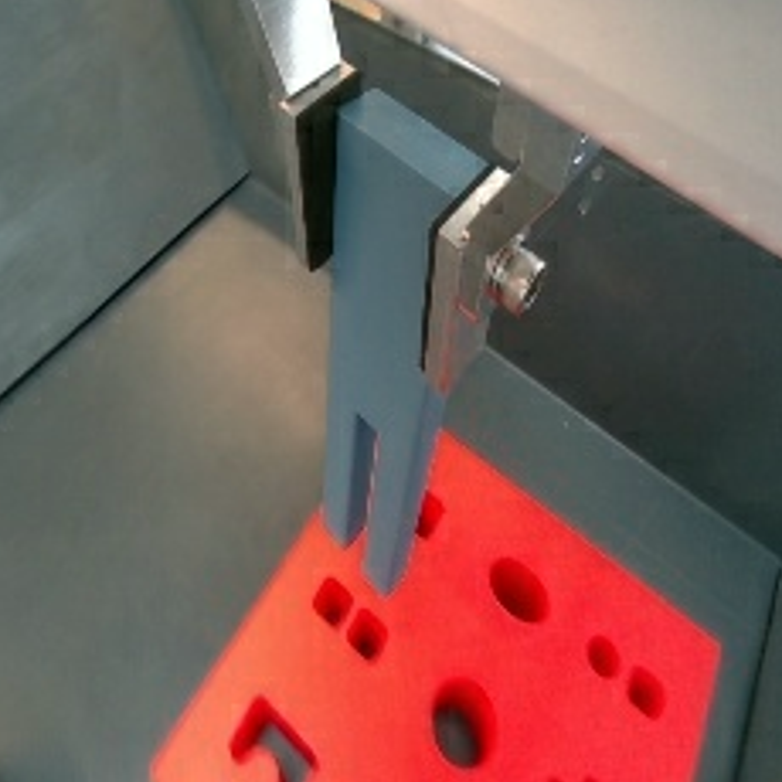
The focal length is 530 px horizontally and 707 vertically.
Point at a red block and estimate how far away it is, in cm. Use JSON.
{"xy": [579, 695], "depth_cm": 29.0}
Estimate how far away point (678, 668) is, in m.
0.30
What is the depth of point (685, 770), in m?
0.28
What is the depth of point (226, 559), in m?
0.37
